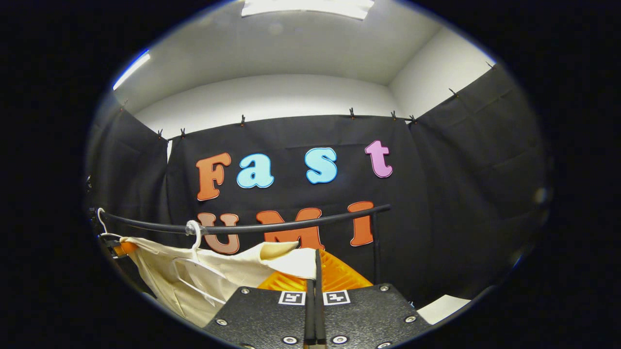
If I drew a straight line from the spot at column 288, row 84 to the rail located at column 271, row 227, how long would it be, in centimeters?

190.5 centimeters

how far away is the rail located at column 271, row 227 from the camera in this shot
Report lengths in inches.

10.9 inches

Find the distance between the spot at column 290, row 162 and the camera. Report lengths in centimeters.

94.5 centimeters

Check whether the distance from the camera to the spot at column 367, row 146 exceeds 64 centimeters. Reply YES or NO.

YES

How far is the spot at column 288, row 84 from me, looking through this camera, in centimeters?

154.4 centimeters

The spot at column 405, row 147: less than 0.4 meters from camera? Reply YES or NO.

NO

